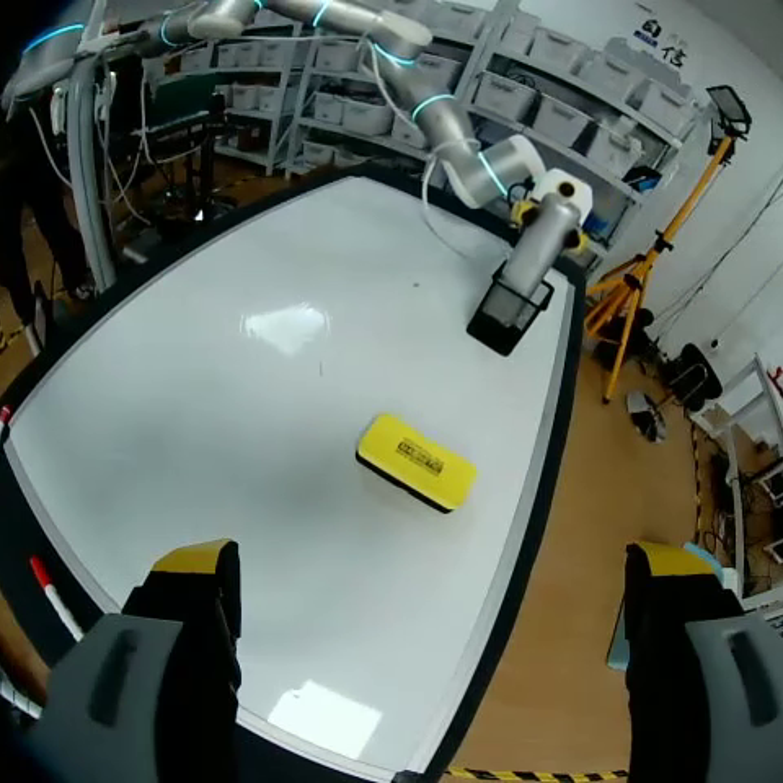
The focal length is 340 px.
Question: I'm about to grab the yellow eraser at (393, 449). How wide is it, in cm?
Answer: Something like 5.2 cm.

Question: real length of the yellow eraser at (393, 449), in cm?
Answer: Probably 10.8 cm.

Question: What's the depth to the yellow eraser at (393, 449), in cm?
Answer: Maybe 31.2 cm.

